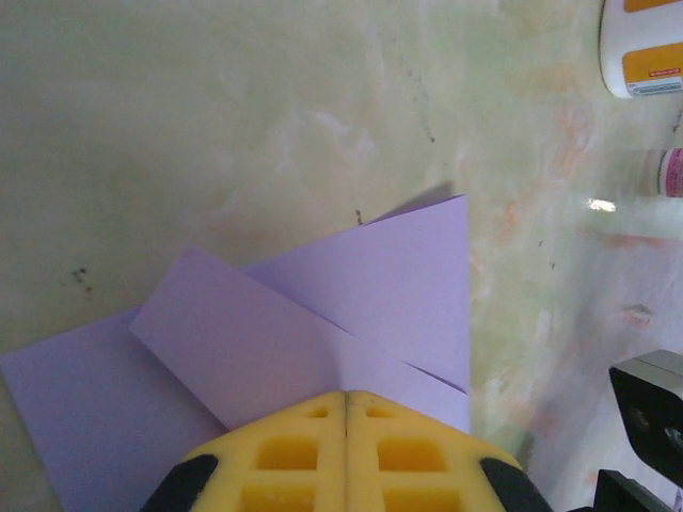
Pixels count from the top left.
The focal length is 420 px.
Check which of the sheet near (320, 320) and the point at (142, 202) is farther from the camera.

The sheet near (320, 320).

In terms of distance from the camera, by what margin does the point at (551, 396) exceed the point at (171, 366)?

116 mm.

depth of the point at (510, 193)

132 mm.

Give the depth of the point at (549, 77) relative to the camera.

138 mm.

How far off is the point at (380, 341) from whoever took this picture?

99 mm.

Along the viewing direction, how far away is the point at (424, 259)?

106 mm.

How much distance lies between the point at (551, 396) and the sheet near (320, 320), point to point?

146 mm.

